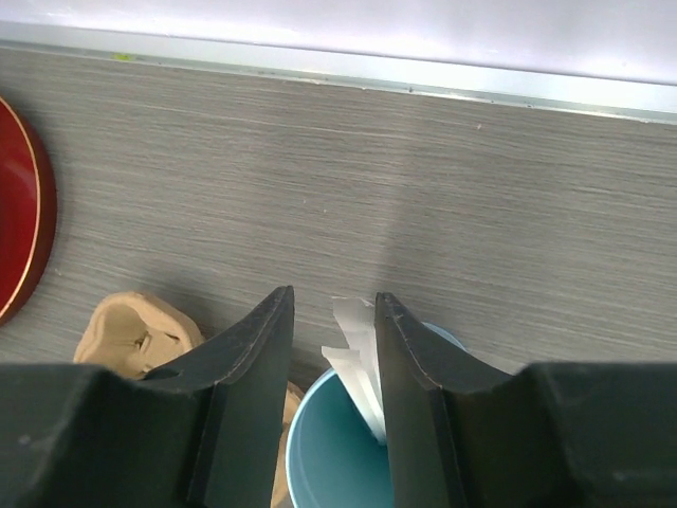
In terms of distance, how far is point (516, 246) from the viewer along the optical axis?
327 millimetres

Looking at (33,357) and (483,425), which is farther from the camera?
(33,357)

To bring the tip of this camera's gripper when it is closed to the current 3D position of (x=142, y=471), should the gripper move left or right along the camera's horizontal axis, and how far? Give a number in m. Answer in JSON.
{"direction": "left", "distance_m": 0.018}

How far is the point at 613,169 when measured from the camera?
12.38 inches

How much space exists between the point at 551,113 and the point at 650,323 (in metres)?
0.175

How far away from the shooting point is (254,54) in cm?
39.4

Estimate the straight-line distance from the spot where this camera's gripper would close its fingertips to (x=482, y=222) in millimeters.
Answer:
223

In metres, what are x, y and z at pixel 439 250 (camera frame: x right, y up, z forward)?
(0.082, 0.003, 0.340)

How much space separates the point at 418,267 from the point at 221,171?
0.662ft

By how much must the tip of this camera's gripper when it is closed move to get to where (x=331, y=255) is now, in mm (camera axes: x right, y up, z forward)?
(-5, 16, 211)

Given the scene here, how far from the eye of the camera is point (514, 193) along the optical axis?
33.0 centimetres

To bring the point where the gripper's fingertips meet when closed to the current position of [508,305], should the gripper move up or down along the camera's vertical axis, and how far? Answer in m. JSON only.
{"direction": "down", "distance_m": 0.023}

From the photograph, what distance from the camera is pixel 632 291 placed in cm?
30.7

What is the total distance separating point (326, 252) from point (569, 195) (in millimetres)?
200

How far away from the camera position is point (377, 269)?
35.1 cm

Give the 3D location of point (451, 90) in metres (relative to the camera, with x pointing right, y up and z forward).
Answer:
(0.094, 0.138, 0.350)

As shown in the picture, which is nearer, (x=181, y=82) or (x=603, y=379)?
(x=603, y=379)

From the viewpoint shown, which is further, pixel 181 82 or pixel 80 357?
pixel 181 82

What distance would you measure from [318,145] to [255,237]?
0.330 ft

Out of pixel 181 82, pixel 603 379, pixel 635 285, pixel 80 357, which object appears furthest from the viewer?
pixel 181 82

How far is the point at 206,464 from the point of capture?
6.1 cm

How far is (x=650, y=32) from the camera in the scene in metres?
0.276

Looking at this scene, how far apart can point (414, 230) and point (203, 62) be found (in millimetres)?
266

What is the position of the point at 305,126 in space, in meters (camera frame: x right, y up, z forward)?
(-0.031, 0.114, 0.373)

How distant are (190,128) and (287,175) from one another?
0.112 m

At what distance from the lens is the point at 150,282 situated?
399 millimetres

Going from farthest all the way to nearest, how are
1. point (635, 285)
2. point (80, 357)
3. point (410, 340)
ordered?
point (80, 357), point (635, 285), point (410, 340)
